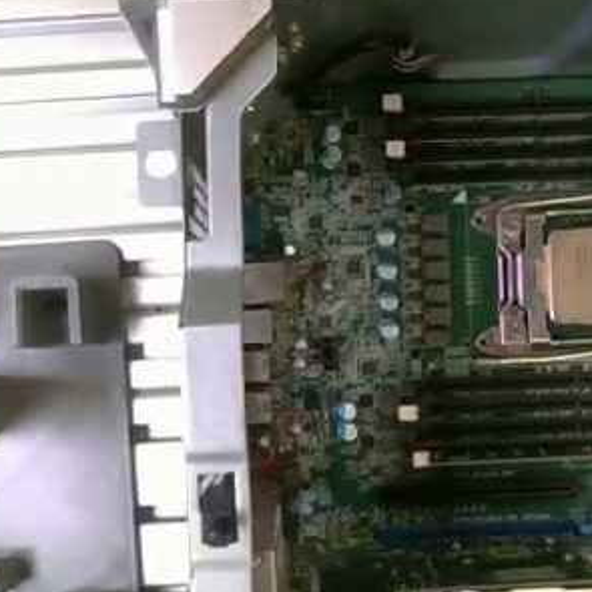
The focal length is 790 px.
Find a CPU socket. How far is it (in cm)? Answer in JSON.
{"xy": [588, 263], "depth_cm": 35.4}
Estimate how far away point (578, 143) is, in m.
0.36
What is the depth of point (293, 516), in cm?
36.4
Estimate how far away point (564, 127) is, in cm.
35.7
